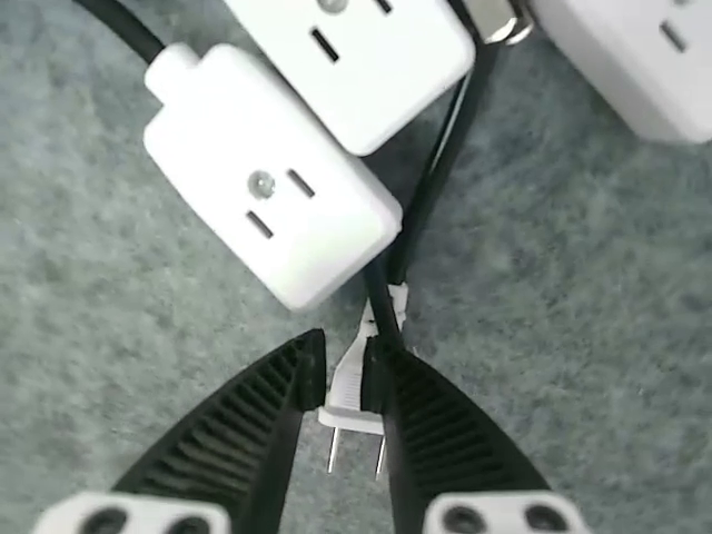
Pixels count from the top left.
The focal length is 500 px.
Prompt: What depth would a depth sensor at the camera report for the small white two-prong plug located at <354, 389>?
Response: 137 mm

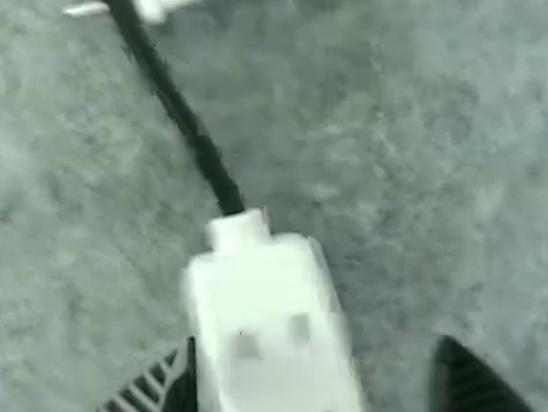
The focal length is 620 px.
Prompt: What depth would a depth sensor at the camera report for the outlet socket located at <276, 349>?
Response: 127 mm

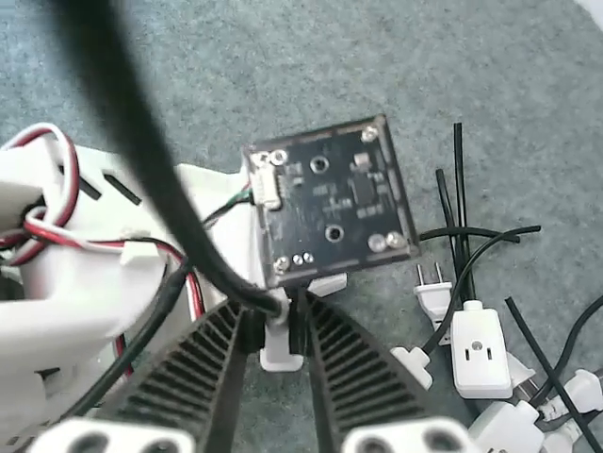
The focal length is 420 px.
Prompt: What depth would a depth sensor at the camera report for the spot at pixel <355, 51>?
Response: 363 mm

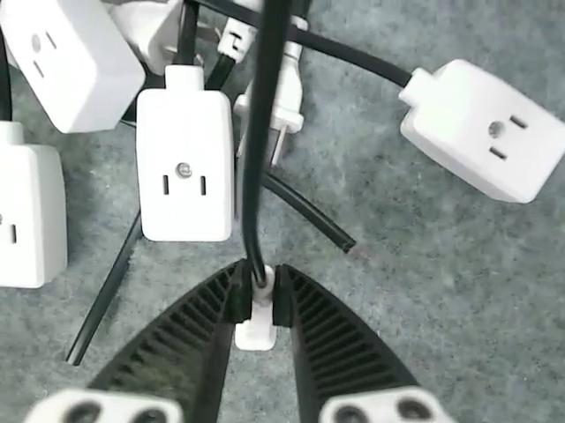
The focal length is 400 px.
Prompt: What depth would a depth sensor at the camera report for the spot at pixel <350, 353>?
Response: 91 mm

